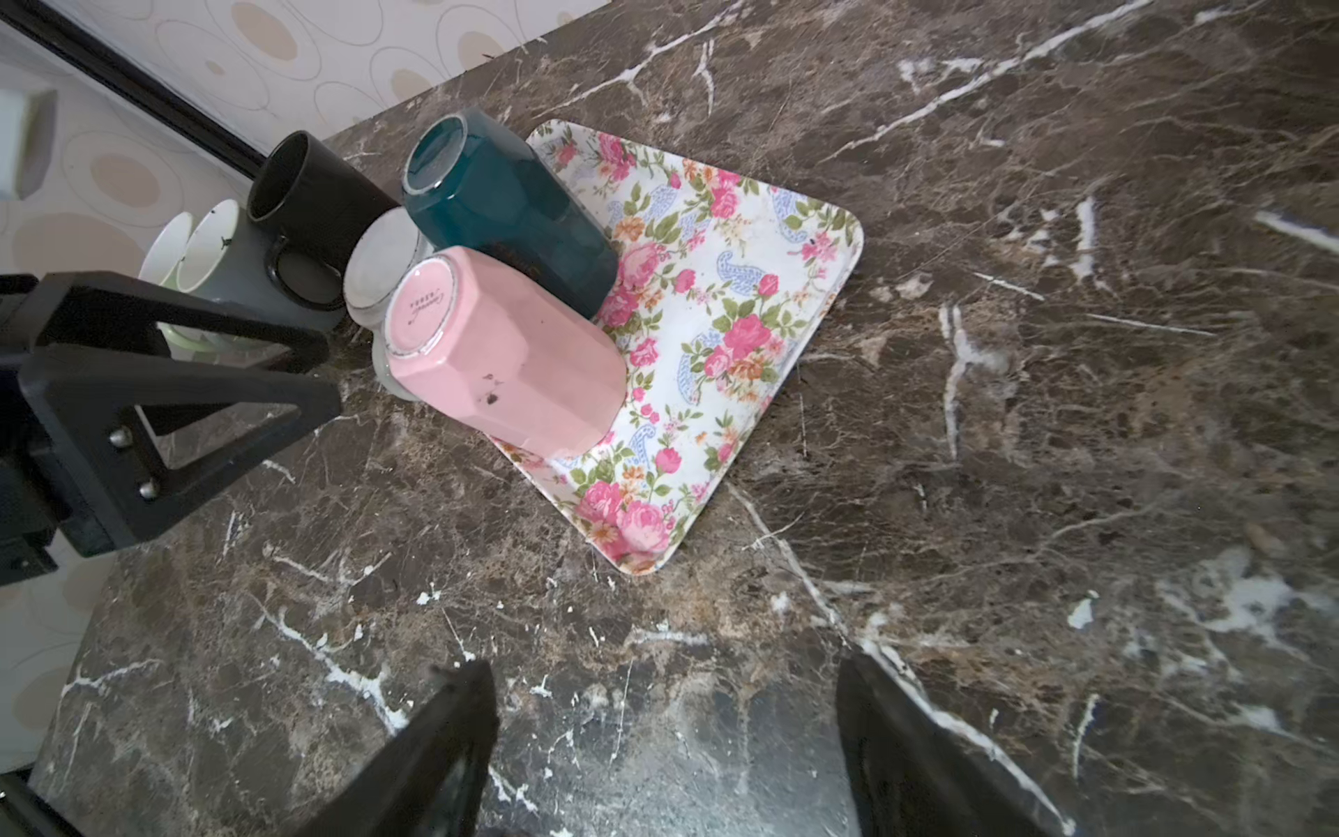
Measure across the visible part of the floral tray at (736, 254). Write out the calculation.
Actual size ≈ 22.6 cm
Opposite edges: (586, 537), (704, 164)
Size in pixels = √((704 - 586)² + (537 - 164)²) = 391 px
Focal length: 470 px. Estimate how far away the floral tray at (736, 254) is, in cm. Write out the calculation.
Depth = focal length · actual size / size in pixels = 470 · 22.6 / 391 = 27.2 cm
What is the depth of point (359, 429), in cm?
39.7
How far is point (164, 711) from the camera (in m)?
0.40
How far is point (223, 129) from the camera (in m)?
0.64
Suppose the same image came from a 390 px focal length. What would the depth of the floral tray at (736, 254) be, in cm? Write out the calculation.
Depth = focal length · actual size / size in pixels = 390 · 22.6 / 391 = 22.5 cm
